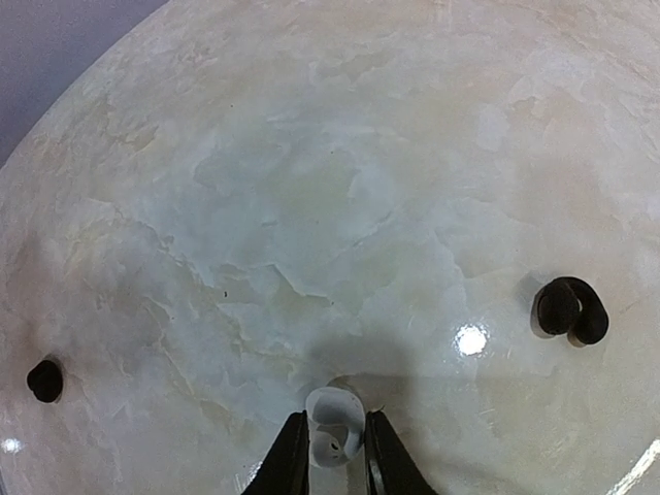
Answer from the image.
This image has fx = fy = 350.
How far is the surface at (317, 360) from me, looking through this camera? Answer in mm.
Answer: 120 mm.
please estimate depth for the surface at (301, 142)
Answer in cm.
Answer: 15.3 cm.
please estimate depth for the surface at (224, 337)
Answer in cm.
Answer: 13.1 cm.
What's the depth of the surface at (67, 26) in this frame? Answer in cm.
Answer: 23.7 cm.
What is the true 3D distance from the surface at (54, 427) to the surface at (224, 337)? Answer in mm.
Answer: 131 mm.
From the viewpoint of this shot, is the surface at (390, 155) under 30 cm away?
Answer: Yes.
